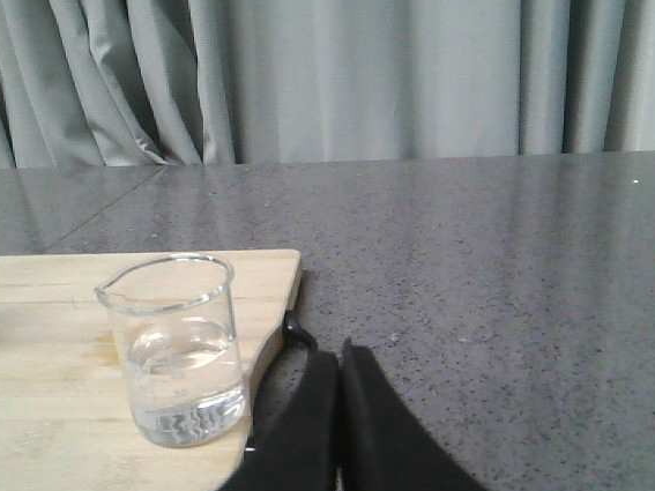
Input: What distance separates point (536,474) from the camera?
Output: Roughly 21.9 cm
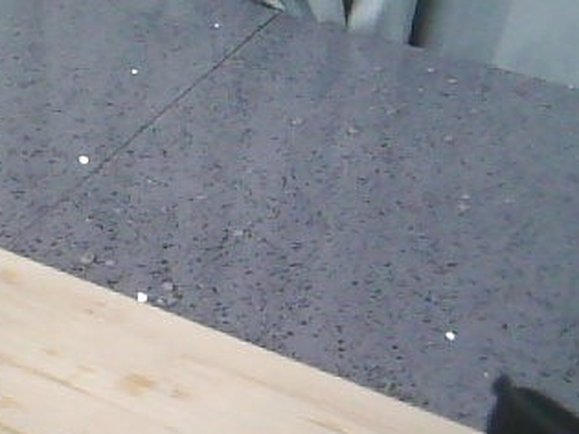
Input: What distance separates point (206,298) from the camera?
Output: Roughly 35.3 cm
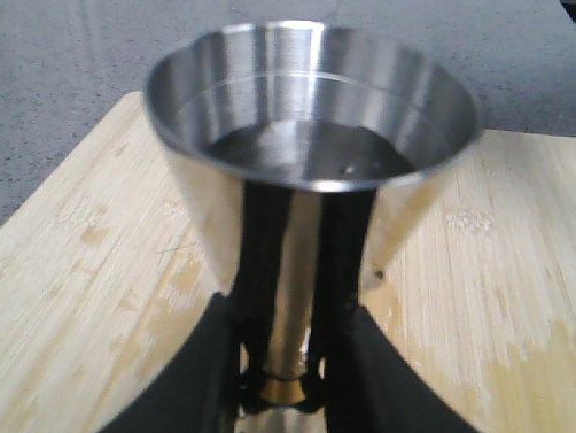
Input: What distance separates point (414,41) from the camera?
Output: Roughly 45.6 cm
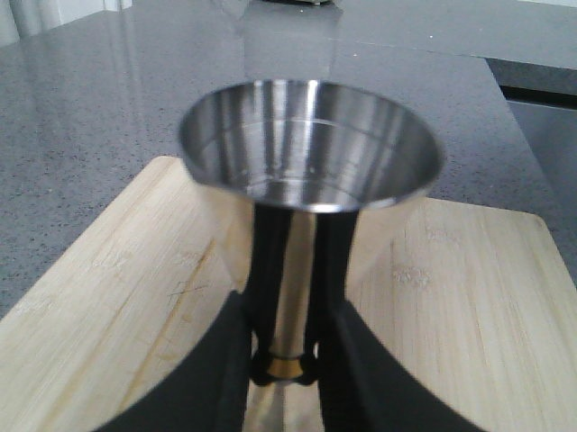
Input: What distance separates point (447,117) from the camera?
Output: Roughly 48.3 cm
